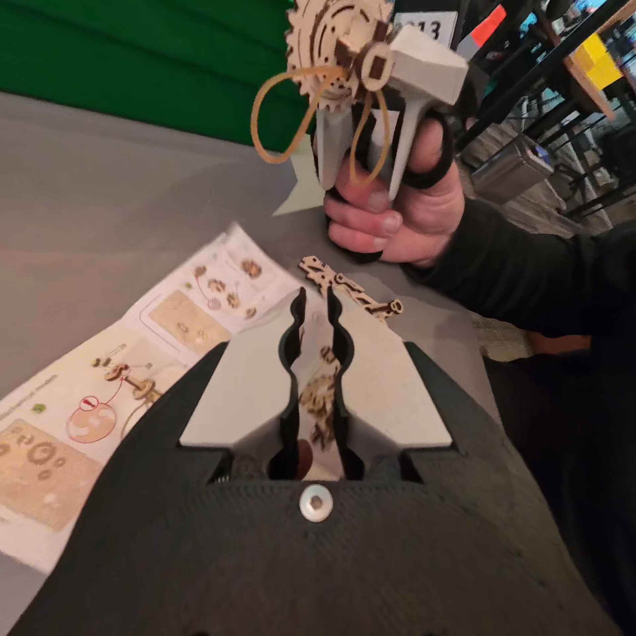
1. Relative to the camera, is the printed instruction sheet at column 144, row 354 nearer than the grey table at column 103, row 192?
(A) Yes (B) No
(A)
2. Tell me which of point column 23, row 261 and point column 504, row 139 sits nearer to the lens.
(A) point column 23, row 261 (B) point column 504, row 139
(A)
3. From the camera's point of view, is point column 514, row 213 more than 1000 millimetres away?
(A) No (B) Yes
(B)
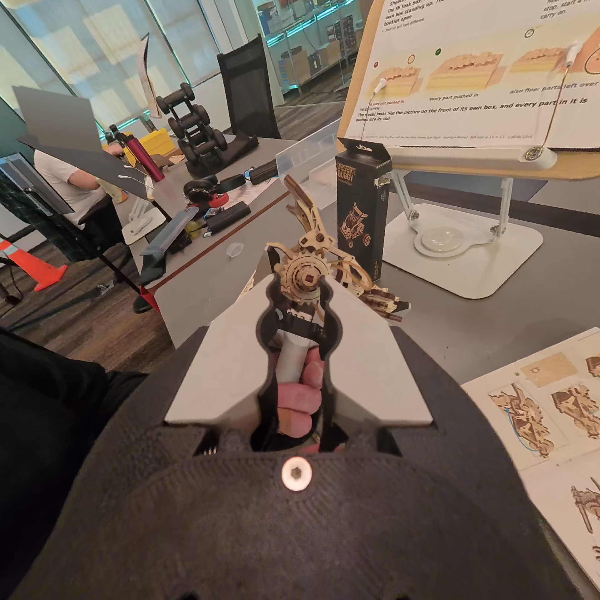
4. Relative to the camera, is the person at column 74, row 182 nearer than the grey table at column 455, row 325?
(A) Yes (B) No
(B)
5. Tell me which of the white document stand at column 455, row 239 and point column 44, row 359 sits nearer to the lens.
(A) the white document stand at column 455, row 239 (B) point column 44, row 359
(B)
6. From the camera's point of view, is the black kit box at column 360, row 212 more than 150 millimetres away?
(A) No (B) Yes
(B)
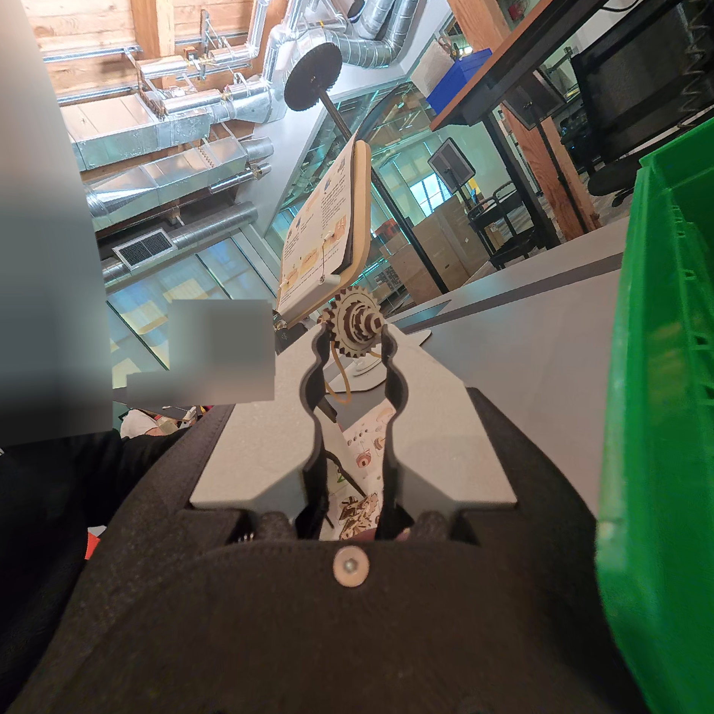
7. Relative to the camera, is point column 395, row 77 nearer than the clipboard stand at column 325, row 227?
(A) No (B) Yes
(A)
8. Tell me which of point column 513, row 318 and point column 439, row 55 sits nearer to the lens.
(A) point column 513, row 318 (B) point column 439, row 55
(A)
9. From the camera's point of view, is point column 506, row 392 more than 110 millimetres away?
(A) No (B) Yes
(B)
